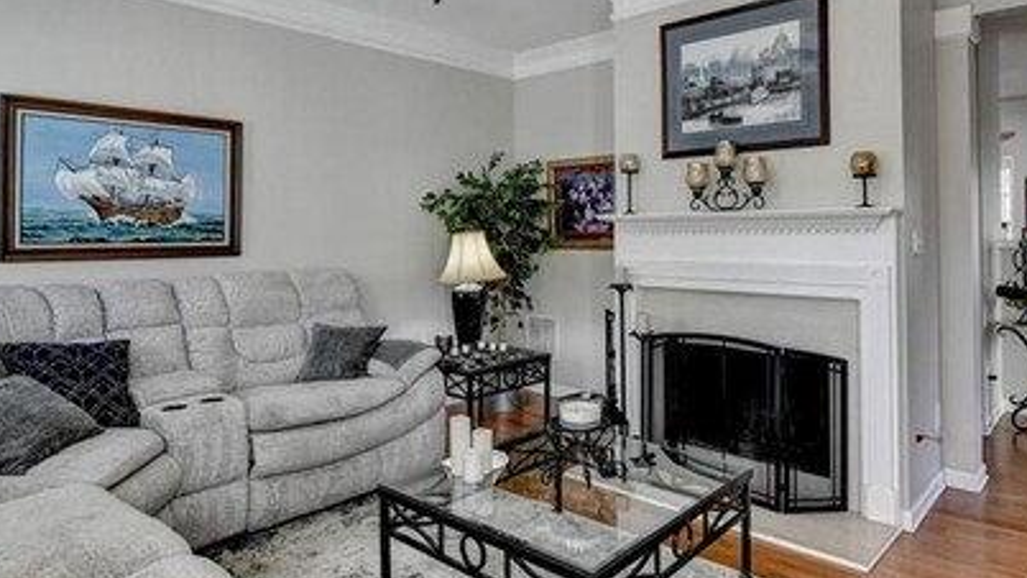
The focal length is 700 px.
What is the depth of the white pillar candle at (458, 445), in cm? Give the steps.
Opposite edges: (460, 413), (459, 476)
Physical span: about 22.3 cm
Span in pixels = sqrt((460 - 459)^2 + (476 - 413)^2) = 63 px
Depth = focal length * physical span / span in pixels = 700 * 22.3 / 63 = 247.8 cm
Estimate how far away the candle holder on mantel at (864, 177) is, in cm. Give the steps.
Opposite edges: (863, 150), (863, 207)
Physical span: about 24.3 cm
Span in pixels = 207 - 150 = 57 px
Depth = focal length * physical span / span in pixels = 700 * 24.3 / 57 = 298.4 cm
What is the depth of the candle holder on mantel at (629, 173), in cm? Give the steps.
Opposite edges: (628, 152), (628, 214)
Physical span: about 33.6 cm
Span in pixels = 214 - 152 = 62 px
Depth = focal length * physical span / span in pixels = 700 * 33.6 / 62 = 379.4 cm
